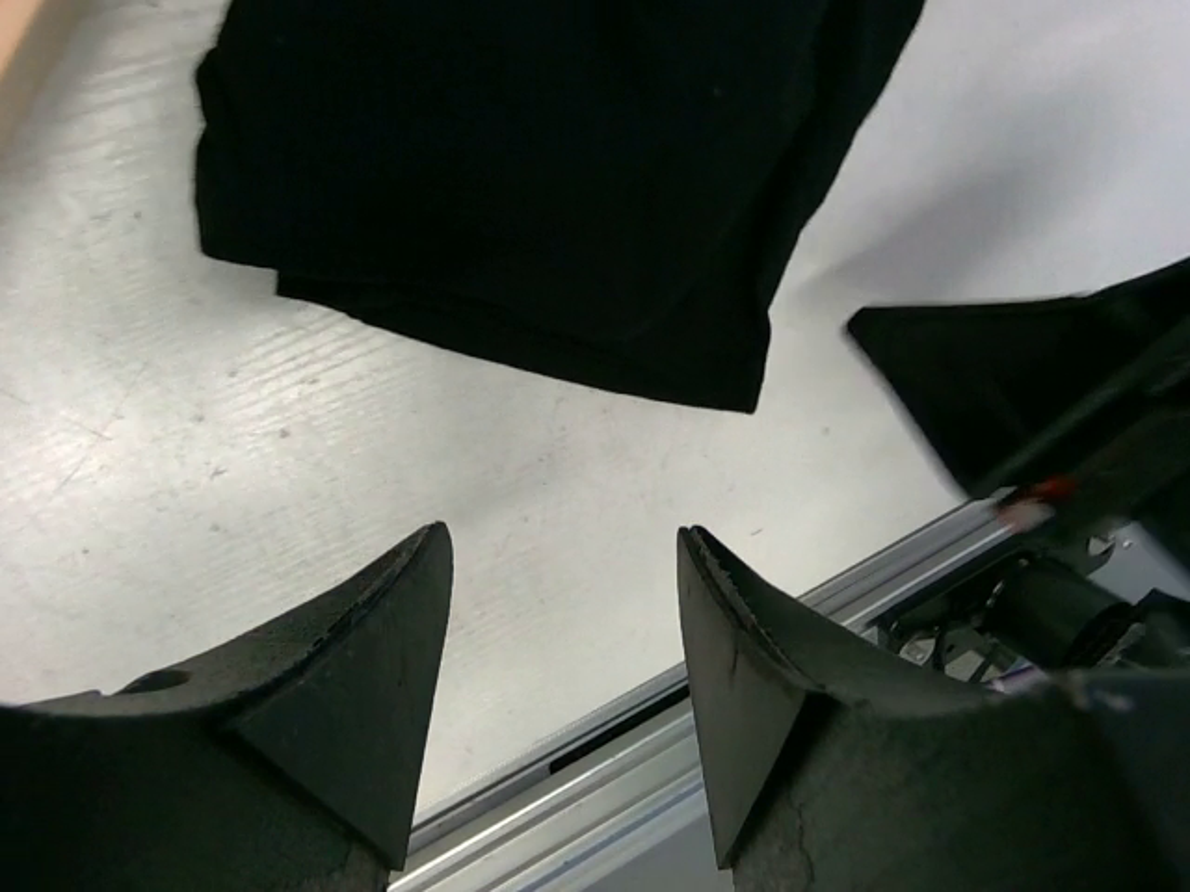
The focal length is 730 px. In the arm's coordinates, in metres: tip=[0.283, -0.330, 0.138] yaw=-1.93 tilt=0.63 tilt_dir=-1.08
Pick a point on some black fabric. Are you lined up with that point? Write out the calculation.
Black fabric: pixel (568, 190)
Where the gripper would land if lowered straight down: (427, 371)
Gap right in the image ≈ 0.046 m
Gap up in the image ≈ 0.058 m
Image right, in the arm's axes = (cos(yaw), sin(yaw)) = (cos(-1.93), sin(-1.93)) = (-0.352, -0.936)
Image up, in the arm's axes = (-sin(yaw), cos(yaw)) = (0.936, -0.352)
Move = gap right · image right + gap up · image up = 0.046 · (-0.352, -0.936) + 0.058 · (0.936, -0.352) = (0.038, -0.063) m
New position = tip + move = (0.283, -0.330) + (0.038, -0.063) = (0.321, -0.393) m
Distance to move = √(0.038² + (-0.063)²) = 0.074 m
Lined up (within 0.02 m)? 0.074 ≥ 0.02, so no
